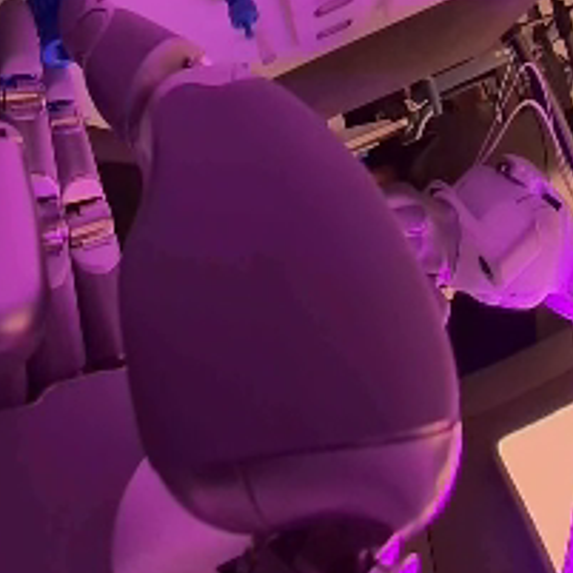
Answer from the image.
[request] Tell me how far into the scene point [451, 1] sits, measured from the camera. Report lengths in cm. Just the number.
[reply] 29.9
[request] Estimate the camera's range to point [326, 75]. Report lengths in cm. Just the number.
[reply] 37.5
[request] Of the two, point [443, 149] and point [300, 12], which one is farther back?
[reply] point [443, 149]
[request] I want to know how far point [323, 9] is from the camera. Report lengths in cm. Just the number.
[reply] 19.8
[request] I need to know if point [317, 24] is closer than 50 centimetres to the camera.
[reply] yes
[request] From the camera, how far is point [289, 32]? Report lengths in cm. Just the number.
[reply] 22.5
